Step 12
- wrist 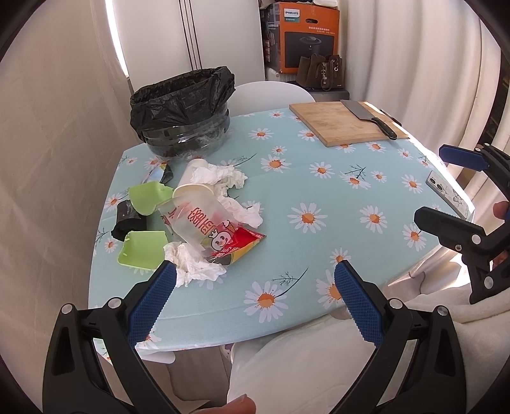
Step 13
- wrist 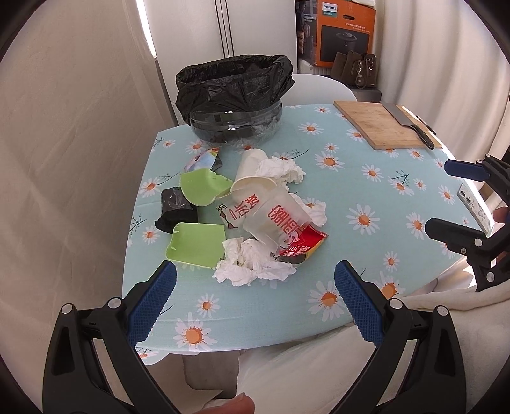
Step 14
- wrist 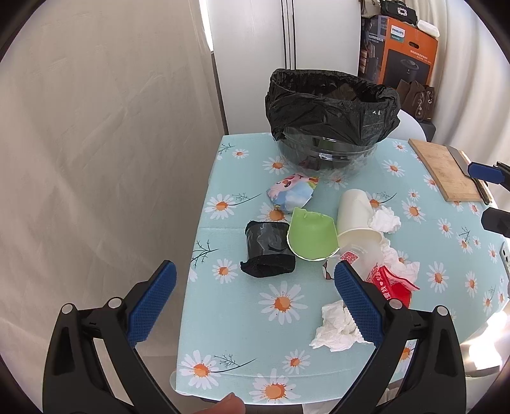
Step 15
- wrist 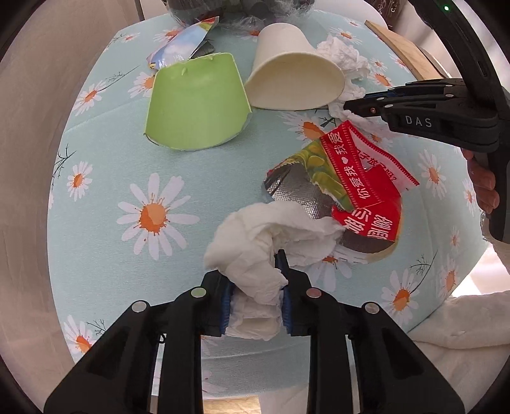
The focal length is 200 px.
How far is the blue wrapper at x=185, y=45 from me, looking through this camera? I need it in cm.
14.1
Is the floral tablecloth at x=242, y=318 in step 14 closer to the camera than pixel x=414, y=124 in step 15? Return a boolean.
false
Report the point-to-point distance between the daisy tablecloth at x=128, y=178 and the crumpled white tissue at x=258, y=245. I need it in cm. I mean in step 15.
12.3
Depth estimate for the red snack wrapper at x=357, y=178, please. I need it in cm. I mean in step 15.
13.0
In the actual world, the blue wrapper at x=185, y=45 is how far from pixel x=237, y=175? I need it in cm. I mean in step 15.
15.5
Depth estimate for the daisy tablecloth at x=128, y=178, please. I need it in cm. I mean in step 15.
13.7
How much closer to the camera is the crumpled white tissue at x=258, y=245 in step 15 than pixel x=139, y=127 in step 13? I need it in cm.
68.6
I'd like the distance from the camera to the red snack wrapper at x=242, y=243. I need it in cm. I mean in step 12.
28.7
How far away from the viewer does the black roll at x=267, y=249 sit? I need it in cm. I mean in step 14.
25.6
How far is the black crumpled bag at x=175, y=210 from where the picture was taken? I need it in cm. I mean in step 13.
30.0
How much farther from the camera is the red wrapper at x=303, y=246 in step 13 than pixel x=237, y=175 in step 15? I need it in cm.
12.9
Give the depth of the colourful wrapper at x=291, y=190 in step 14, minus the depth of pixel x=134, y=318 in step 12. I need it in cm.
27.8
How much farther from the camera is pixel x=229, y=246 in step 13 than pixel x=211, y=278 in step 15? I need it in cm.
17.9
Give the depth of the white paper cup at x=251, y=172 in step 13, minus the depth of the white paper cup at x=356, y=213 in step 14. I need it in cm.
4.7
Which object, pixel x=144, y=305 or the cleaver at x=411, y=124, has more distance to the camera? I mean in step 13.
cleaver at x=411, y=124
